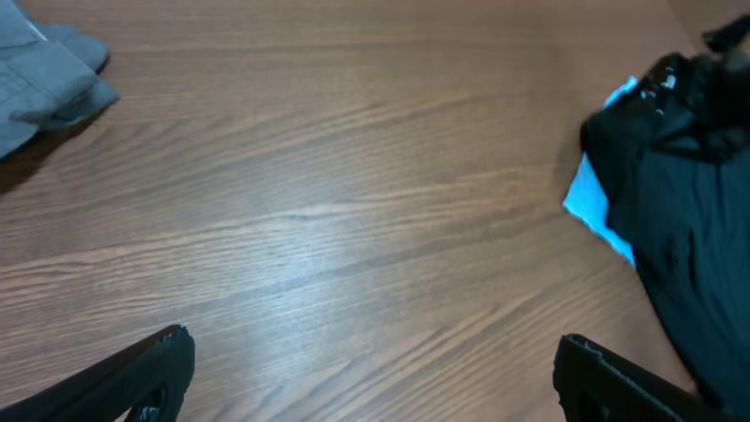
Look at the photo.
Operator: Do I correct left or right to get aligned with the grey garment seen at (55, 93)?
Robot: Left.
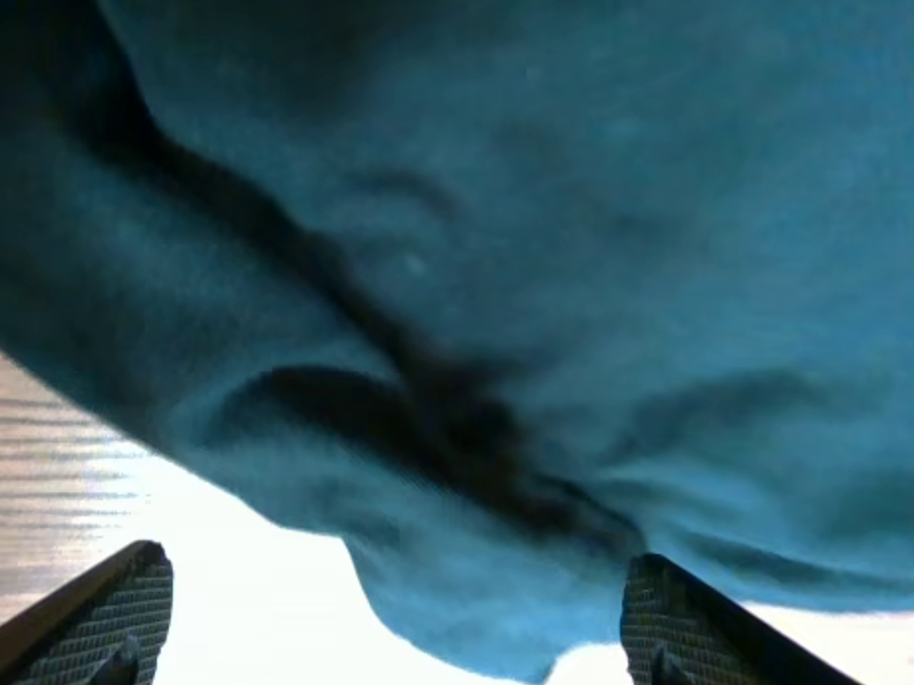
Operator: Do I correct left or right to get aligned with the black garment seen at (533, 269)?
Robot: Right.
